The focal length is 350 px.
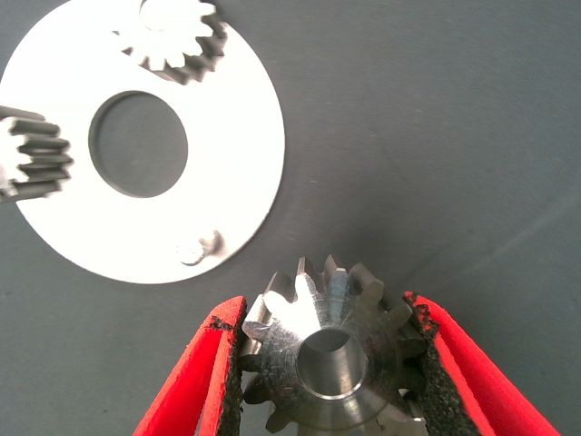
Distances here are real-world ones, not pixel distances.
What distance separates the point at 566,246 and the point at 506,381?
146 mm

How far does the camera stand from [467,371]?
71 millimetres

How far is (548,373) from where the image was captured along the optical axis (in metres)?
0.187

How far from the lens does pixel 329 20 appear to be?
0.160 meters

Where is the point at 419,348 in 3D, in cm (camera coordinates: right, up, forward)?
(2.8, -3.1, 7.9)

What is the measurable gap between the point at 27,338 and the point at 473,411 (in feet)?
0.735

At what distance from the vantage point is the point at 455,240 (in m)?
0.177

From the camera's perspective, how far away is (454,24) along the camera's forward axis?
0.158 metres

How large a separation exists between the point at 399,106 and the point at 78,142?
0.155 m

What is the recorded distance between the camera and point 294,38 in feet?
0.530

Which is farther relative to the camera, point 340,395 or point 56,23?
point 56,23

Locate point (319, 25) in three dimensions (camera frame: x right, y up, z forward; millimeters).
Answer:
(11, 86, 160)

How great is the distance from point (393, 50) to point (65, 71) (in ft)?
0.500

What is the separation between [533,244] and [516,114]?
0.215 ft

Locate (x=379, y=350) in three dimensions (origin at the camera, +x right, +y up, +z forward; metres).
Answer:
(0.018, -0.030, 0.077)

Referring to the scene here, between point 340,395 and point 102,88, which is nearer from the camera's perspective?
point 340,395

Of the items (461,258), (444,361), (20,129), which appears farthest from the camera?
(461,258)

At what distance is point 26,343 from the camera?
191 millimetres

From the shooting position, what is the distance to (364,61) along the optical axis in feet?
0.533

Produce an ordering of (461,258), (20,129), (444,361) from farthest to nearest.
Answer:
1. (461,258)
2. (20,129)
3. (444,361)

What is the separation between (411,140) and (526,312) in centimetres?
11.0

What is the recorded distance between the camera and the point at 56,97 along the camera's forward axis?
0.531ft
